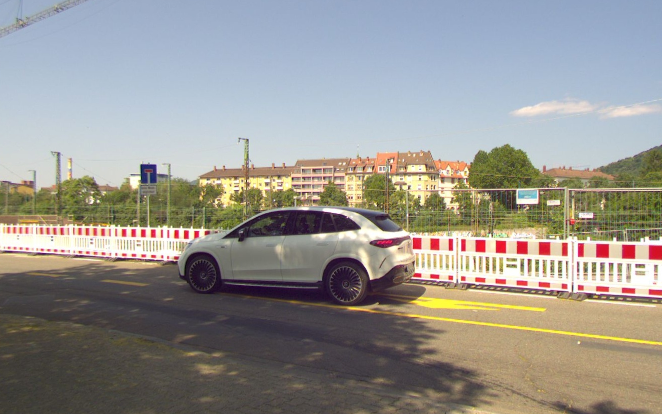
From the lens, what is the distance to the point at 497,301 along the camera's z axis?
9.03 m

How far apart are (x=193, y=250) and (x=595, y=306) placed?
24.4 feet

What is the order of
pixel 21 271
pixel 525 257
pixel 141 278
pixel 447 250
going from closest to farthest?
pixel 525 257 < pixel 447 250 < pixel 141 278 < pixel 21 271

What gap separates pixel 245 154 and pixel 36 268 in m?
47.4

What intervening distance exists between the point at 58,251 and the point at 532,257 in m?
15.0

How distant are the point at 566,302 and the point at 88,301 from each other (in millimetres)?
8625

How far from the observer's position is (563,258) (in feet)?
32.1

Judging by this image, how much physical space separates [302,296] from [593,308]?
5.00 metres

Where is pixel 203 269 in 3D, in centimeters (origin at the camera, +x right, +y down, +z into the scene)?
(-252, 118, 974)

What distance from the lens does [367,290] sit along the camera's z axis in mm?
8465

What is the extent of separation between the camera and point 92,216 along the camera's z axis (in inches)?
2142

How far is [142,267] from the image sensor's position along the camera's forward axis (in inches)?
545

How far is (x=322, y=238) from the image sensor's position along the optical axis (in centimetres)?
889

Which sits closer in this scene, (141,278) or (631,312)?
(631,312)

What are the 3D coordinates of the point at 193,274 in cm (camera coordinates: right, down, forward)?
(-272, 128, 974)

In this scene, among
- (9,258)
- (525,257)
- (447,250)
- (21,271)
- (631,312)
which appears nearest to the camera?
(631,312)

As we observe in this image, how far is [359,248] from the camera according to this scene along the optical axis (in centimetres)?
861

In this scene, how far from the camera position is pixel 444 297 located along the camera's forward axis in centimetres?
921

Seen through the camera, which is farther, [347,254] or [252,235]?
[252,235]

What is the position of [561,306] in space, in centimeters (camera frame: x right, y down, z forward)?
(393, 163, 862)

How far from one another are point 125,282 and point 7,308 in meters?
2.80

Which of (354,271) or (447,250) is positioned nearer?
(354,271)

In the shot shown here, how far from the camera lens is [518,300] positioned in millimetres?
9159
